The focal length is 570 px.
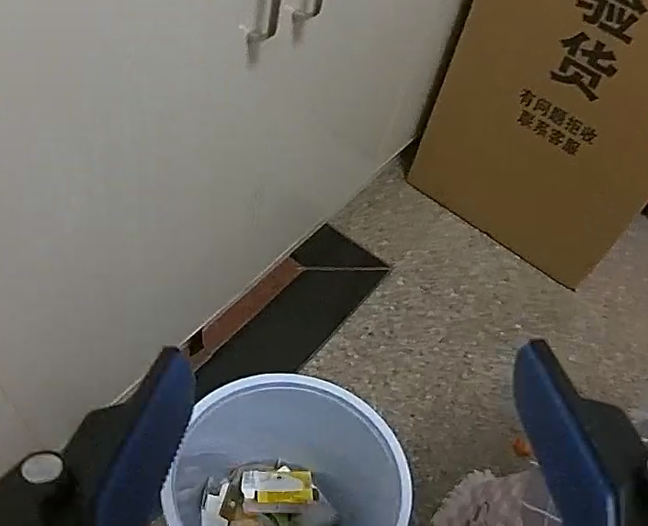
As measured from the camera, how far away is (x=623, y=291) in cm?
112.0

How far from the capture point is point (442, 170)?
112.7 cm

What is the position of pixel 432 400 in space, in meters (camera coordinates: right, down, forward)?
(0.176, 0.229, 0.901)

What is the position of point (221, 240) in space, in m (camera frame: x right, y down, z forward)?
(-0.130, -0.027, 0.711)

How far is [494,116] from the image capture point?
0.975 metres

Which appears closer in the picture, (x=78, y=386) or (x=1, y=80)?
(x=1, y=80)

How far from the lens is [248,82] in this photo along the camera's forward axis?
1.774 feet

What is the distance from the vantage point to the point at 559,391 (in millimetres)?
96

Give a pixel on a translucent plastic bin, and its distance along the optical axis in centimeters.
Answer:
(288,486), 71.1 centimeters

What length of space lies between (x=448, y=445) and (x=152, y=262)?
547 mm

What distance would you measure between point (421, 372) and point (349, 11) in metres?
0.589

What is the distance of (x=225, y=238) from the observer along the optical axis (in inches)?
28.27

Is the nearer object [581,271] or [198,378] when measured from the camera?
[198,378]

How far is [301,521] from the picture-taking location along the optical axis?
0.697 m

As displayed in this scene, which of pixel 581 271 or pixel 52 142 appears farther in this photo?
pixel 581 271

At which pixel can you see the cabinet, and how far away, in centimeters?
(24, 109), 33.3 centimeters

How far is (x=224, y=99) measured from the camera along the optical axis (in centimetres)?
52.6

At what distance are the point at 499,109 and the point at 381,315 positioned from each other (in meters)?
0.428

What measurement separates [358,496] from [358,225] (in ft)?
1.911
